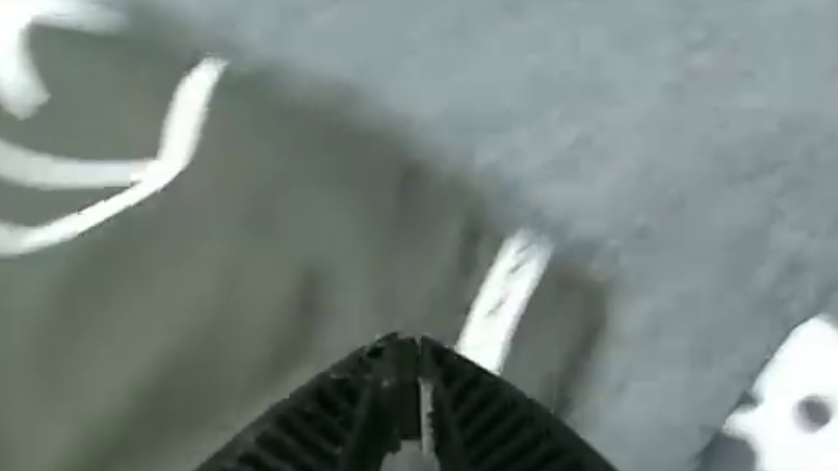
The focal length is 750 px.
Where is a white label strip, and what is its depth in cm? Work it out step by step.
Location: (499, 303)
Edge pixels: (480, 287), (525, 307)
Size in the image = √((525 − 480)² + (307 − 287)²) = 49 px
Physical size ≈ 1.3 cm
Distance from the camera = focal length × physical size / size in the image = 750 × 1.3 / 49 = 19.9 cm
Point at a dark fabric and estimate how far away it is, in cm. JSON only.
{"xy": [195, 299], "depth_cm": 19.0}
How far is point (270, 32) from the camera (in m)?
0.178
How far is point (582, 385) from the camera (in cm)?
20.1
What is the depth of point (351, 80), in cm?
18.0
